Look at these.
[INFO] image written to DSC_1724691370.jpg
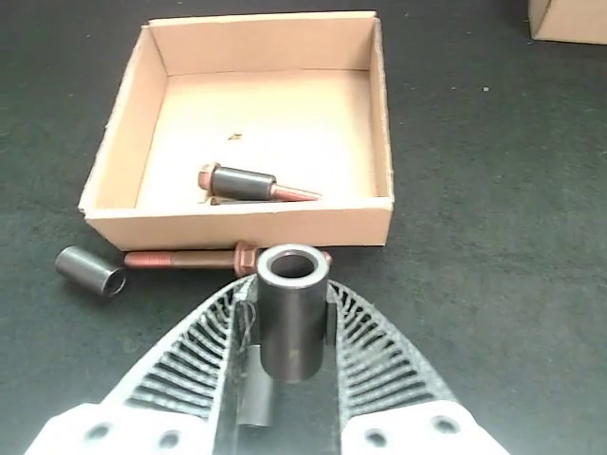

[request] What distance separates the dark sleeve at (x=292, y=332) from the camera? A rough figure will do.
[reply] approx. 12 cm
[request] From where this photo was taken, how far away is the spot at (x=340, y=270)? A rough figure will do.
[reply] approx. 24 cm
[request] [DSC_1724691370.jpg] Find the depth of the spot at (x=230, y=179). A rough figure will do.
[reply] approx. 25 cm
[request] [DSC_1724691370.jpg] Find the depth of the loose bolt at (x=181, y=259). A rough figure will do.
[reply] approx. 24 cm
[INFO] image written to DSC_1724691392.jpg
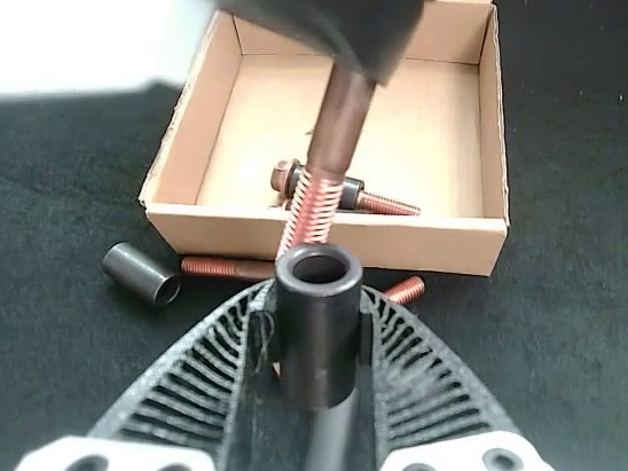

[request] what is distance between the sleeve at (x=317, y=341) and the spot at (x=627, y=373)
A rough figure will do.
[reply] approx. 17 cm
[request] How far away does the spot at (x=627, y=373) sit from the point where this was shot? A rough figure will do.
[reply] approx. 22 cm
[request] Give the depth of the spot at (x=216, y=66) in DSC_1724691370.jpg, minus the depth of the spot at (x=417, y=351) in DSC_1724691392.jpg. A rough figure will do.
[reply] 22 cm
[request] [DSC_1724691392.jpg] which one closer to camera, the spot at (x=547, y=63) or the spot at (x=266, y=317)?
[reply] the spot at (x=266, y=317)
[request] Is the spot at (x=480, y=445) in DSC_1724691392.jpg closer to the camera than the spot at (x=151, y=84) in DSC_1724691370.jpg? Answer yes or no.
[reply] yes
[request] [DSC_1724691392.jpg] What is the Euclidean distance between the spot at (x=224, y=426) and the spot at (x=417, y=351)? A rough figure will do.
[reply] approx. 4 cm
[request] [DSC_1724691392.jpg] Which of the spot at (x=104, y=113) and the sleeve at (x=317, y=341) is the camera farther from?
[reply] the spot at (x=104, y=113)
